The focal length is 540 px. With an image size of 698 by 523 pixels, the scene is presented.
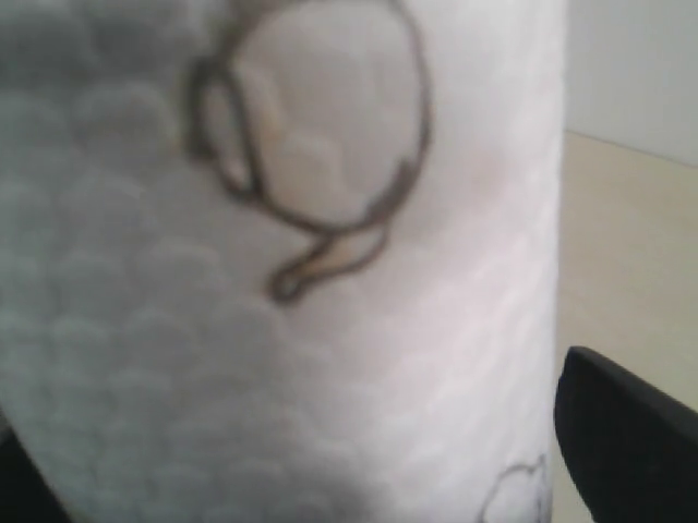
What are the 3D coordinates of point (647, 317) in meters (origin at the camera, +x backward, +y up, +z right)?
(-0.363, -0.053, 0.201)

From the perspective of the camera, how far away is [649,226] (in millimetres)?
457

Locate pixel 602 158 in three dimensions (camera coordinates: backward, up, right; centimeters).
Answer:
(-59.0, 8.7, 27.8)

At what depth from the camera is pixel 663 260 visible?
1.353ft

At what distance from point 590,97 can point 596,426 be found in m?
0.60

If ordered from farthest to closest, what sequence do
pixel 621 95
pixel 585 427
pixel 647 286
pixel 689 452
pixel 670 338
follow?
pixel 621 95 > pixel 647 286 > pixel 670 338 > pixel 585 427 > pixel 689 452

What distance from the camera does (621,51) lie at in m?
0.56

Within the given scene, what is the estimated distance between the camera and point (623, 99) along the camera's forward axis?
1.913 feet

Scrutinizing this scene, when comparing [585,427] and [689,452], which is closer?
[689,452]

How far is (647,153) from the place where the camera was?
57.9 centimetres

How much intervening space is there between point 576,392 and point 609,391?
0.01 metres

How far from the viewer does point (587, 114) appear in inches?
25.05

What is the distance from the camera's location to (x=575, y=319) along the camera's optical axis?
0.37 meters

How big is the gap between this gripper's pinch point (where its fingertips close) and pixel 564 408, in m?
0.05

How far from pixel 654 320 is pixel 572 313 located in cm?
5.0

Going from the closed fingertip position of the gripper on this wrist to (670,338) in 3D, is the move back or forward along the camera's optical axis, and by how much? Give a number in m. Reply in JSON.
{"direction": "forward", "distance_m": 0.223}

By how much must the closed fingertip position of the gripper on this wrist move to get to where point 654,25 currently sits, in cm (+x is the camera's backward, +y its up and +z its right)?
(-39.7, 23.5, 29.4)

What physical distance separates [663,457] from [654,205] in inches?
18.20

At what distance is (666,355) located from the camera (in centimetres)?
33.1

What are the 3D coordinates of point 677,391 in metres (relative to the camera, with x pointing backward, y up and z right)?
(-0.307, -0.087, 0.187)

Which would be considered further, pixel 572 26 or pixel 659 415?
pixel 572 26

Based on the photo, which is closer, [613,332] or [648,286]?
[613,332]

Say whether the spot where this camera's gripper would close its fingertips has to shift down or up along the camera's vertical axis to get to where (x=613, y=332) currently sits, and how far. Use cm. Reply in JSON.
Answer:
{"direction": "down", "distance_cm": 3.0}

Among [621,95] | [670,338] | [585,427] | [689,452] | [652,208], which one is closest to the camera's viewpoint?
[689,452]

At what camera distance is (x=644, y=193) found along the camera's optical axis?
0.51 meters
